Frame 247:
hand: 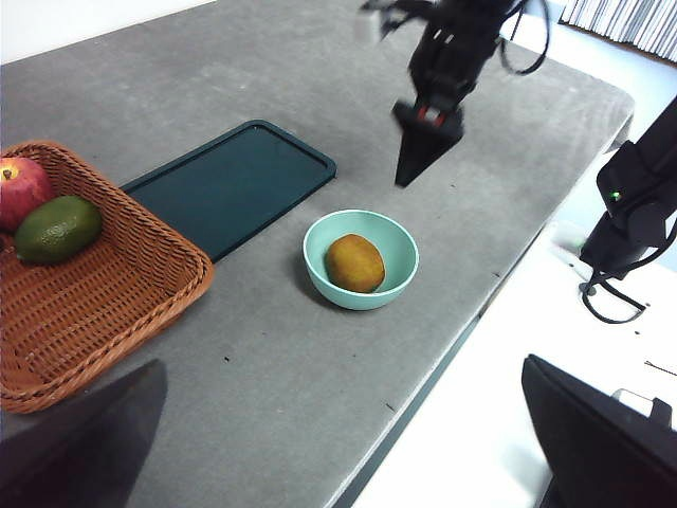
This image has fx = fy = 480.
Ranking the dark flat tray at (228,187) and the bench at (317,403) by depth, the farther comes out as the dark flat tray.
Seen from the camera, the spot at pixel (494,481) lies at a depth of 40.3 centimeters.
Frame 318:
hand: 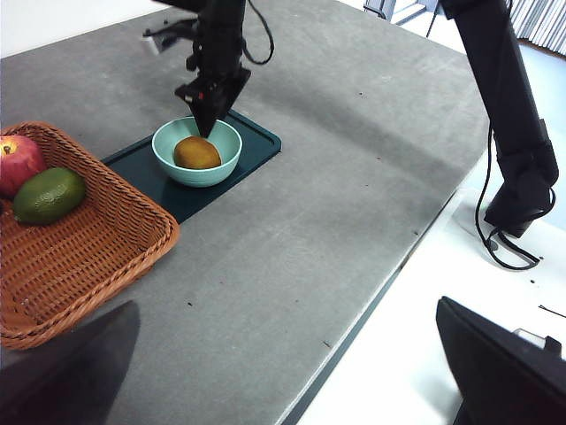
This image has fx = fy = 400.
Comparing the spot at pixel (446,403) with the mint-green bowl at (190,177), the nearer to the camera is the spot at pixel (446,403).
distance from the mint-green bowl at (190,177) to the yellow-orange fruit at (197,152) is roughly 4.0 centimeters
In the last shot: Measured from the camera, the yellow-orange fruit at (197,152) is 55.5 centimeters away.
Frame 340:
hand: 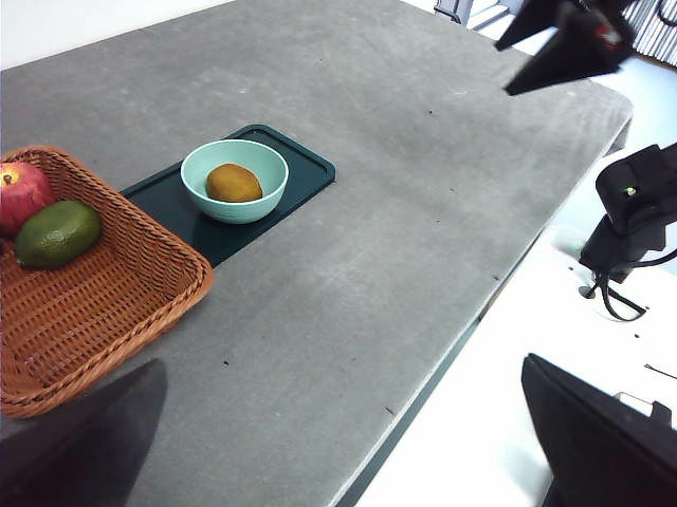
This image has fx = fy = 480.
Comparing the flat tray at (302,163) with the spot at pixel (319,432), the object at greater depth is the flat tray at (302,163).
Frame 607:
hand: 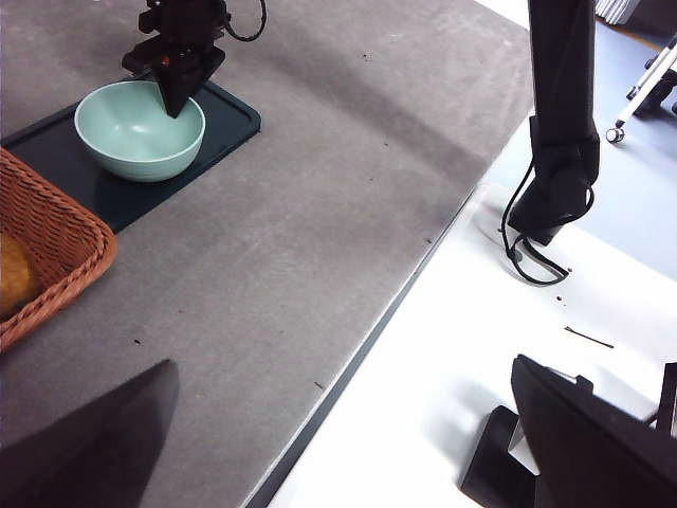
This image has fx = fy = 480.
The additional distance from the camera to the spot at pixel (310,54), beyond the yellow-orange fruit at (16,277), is 35.2 centimeters.
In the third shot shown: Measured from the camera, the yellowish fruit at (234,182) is 55.4 centimeters away.
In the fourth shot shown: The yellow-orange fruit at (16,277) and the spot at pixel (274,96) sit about 38.9 centimeters from each other.
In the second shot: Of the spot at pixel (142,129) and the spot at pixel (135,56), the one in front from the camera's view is the spot at pixel (142,129).
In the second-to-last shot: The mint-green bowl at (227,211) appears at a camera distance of 53.7 centimeters.
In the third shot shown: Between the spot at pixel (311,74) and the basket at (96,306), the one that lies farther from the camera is the spot at pixel (311,74).
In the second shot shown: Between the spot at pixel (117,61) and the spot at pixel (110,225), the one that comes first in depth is the spot at pixel (110,225).
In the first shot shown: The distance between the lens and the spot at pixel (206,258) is 44.7 centimeters.
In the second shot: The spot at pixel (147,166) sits 59.1 centimeters from the camera.
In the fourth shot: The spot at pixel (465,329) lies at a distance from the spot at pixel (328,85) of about 39.6 centimeters.
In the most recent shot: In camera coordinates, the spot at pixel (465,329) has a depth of 48.6 centimeters.
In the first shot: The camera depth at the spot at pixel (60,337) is 43.8 centimeters.
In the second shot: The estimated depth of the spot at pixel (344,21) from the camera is 103.2 centimeters.
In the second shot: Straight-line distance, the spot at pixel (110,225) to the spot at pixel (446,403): 43.1 centimeters.
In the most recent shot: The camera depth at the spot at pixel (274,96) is 63.9 centimeters.
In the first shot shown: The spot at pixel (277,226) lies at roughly 57.7 centimeters from the camera.
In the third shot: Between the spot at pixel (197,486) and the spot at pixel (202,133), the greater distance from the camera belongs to the spot at pixel (202,133).
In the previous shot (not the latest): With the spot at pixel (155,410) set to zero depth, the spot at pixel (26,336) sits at 32.1 centimeters.
